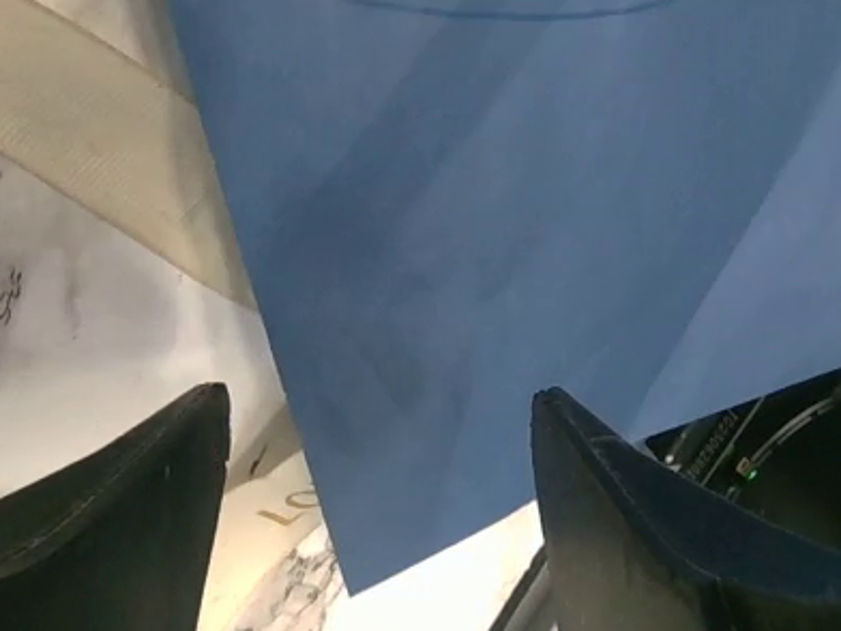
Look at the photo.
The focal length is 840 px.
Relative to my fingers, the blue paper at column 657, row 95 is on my right.
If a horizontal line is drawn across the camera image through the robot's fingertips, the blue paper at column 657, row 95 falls above it.
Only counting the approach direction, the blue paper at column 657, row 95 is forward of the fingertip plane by 6.3 cm.
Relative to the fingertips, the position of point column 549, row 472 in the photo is lower.
